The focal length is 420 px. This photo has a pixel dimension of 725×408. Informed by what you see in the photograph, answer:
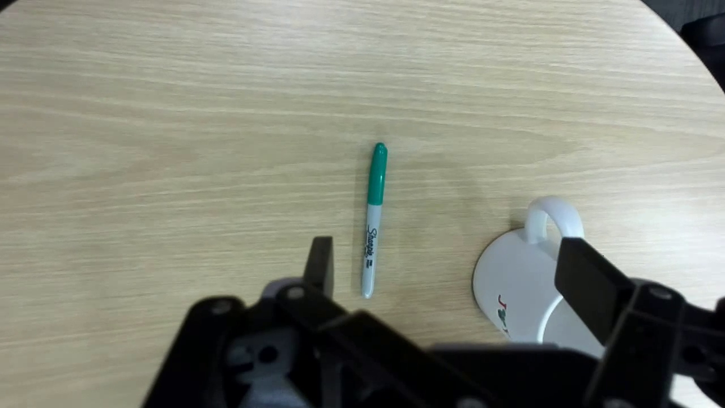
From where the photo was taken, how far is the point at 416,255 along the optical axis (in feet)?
1.243

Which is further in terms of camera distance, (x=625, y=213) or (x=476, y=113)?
(x=625, y=213)

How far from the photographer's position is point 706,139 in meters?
0.404

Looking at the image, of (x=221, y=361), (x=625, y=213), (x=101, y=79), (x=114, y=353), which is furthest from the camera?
(x=625, y=213)

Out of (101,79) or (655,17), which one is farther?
(655,17)

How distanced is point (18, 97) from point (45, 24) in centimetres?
5.6

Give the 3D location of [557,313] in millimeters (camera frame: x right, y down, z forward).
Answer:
(165, 93, 360)

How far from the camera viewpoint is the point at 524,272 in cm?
33.2

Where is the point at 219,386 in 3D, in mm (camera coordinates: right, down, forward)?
(-30, 36, 84)

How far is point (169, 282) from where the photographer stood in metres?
0.347

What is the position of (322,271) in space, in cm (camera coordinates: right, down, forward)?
(-1.4, 2.0, 12.9)

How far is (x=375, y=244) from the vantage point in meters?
0.360

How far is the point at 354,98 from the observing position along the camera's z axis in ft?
1.113

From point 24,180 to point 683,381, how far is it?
0.679 metres

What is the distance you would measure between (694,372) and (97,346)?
0.400 meters

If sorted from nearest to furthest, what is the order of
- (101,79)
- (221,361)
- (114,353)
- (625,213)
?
1. (221,361)
2. (101,79)
3. (114,353)
4. (625,213)

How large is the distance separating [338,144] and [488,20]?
160 mm

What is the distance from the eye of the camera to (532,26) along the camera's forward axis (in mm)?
351

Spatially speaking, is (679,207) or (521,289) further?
(679,207)

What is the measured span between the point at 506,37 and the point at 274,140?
21.1cm

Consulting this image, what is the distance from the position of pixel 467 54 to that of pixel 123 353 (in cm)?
38.5

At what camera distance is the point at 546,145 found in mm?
376

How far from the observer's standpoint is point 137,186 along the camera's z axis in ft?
1.071
